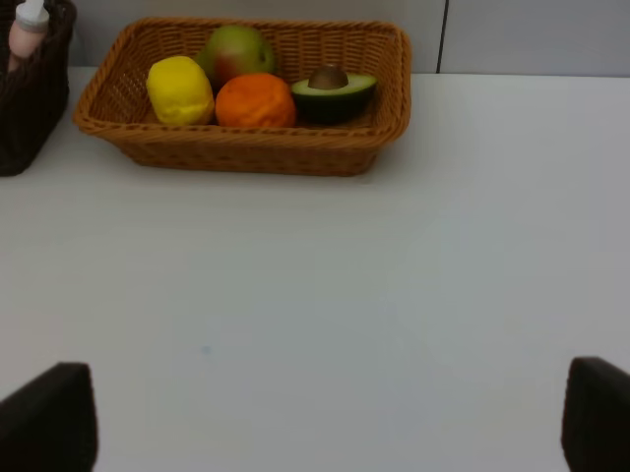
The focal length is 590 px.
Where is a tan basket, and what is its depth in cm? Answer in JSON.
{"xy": [247, 151], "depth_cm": 53.0}
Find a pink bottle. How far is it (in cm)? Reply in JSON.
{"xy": [27, 29], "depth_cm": 55.4}
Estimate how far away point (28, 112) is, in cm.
54.9
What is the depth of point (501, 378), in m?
0.415
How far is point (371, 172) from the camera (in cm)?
56.7
